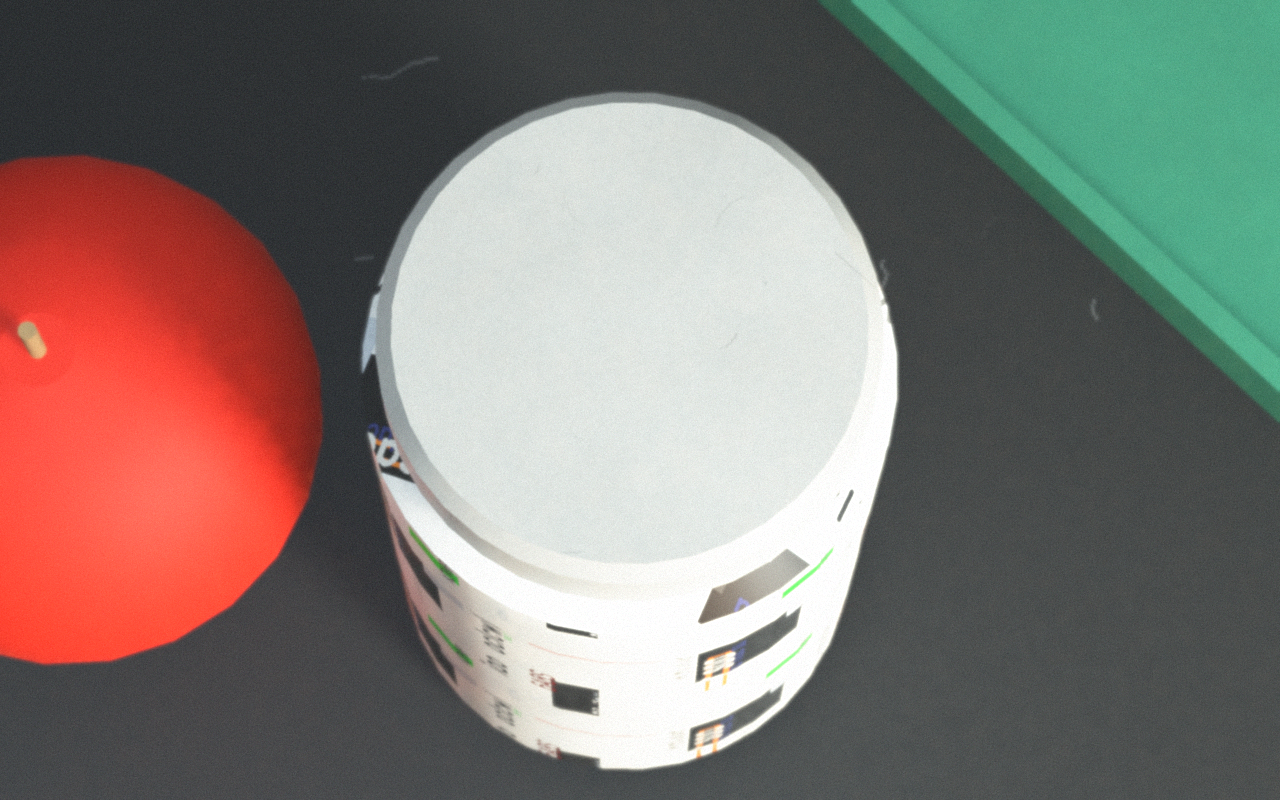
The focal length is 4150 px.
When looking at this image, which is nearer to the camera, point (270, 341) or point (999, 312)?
point (270, 341)

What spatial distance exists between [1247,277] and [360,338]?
0.137m

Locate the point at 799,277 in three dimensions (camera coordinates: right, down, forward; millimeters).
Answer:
(19, -15, 506)

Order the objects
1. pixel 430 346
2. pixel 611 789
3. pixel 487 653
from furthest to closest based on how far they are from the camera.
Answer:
1. pixel 611 789
2. pixel 487 653
3. pixel 430 346

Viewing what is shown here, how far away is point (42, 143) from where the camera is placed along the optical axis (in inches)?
25.48

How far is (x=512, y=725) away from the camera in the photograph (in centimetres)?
60.7

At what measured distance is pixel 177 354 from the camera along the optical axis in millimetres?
573

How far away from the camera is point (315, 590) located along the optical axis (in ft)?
2.067

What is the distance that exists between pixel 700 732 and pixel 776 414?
0.348 feet

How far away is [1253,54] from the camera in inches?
25.55

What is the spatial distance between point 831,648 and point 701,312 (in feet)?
0.441

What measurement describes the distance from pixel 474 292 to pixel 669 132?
0.103ft

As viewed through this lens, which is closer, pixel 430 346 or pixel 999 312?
pixel 430 346

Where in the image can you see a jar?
(628, 423)

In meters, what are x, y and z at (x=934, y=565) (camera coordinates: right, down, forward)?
(0.045, 0.025, 0.632)

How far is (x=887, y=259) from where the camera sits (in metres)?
0.644

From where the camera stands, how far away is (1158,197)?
643 millimetres

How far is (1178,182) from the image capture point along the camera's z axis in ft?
2.112
